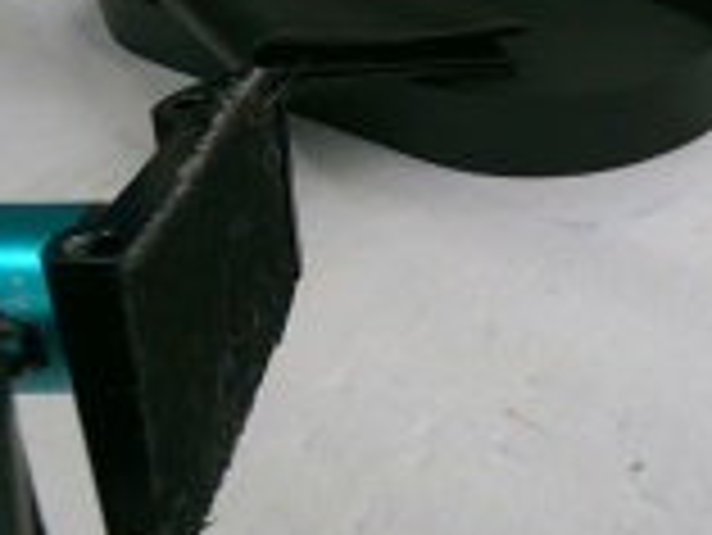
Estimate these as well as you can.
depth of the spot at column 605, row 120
Estimated at 11.3 inches.
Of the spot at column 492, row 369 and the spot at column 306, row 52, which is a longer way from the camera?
The spot at column 306, row 52 is farther.
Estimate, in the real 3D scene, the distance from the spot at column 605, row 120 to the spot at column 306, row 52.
That's roughly 3.8 inches.
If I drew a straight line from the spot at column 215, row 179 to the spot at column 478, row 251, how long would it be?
Estimated: 7.6 inches.
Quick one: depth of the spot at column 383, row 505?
8.8 inches.
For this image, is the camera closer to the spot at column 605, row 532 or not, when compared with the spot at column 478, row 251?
yes
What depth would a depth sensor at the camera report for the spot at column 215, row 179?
The camera is 3.7 inches from the spot at column 215, row 179.
